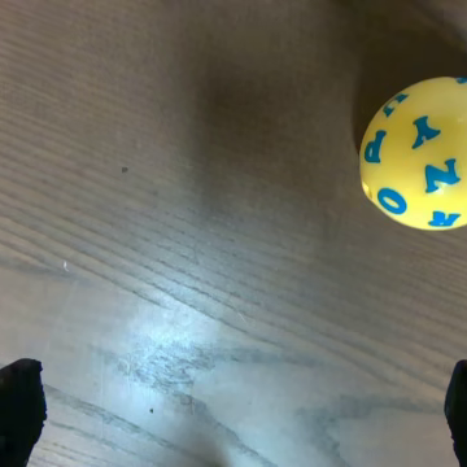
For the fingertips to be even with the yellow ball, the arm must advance 8.8 cm.
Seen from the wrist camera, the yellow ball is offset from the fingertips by 7.8 cm to the right.
